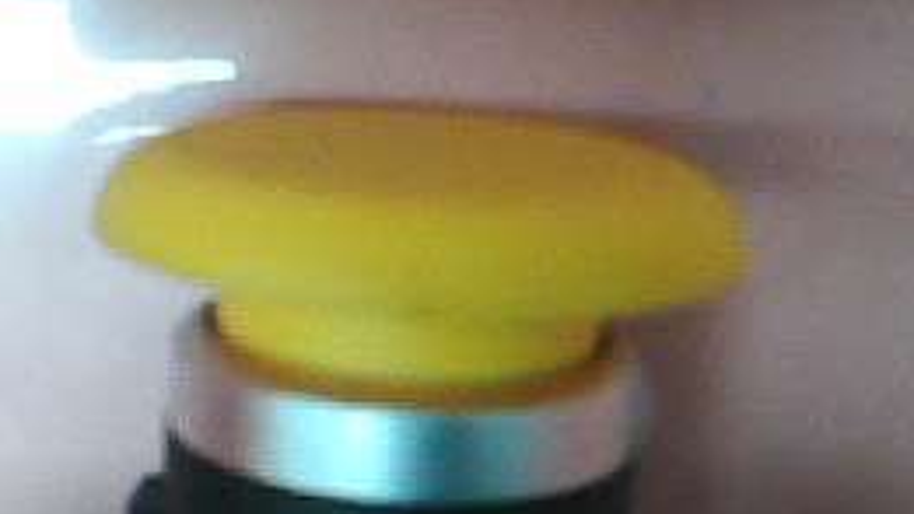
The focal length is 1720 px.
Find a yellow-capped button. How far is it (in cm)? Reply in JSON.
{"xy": [383, 246], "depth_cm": 9.2}
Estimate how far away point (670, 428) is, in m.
0.127
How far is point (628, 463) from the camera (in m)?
0.105
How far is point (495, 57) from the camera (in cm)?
12.2
